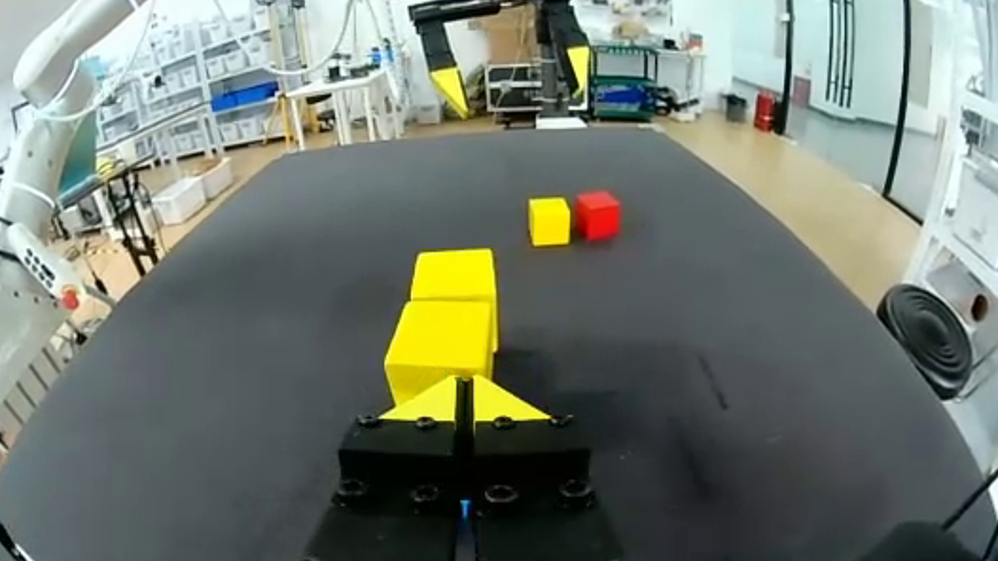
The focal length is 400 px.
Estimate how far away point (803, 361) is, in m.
0.182
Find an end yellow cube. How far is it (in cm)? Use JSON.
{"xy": [461, 275], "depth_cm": 14.7}
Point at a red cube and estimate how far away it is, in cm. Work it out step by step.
Pixel: (595, 205)
Edge pixels: (597, 192), (597, 239)
Size in the image = 239 - 192 = 47 px
Actual size ≈ 4.2 cm
Distance = focal length · actual size / size in the image = 400 · 4.2 / 47 = 35.7 cm
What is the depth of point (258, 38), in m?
3.507
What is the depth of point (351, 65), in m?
2.389
